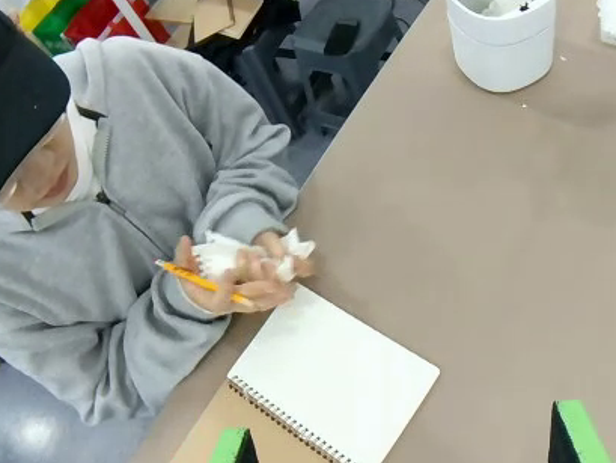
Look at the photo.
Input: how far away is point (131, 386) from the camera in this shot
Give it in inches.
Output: 25
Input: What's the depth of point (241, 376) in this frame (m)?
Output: 0.62
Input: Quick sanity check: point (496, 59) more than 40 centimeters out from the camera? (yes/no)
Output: Yes
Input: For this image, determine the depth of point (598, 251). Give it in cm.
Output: 55
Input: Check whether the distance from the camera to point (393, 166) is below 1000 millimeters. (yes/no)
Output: Yes
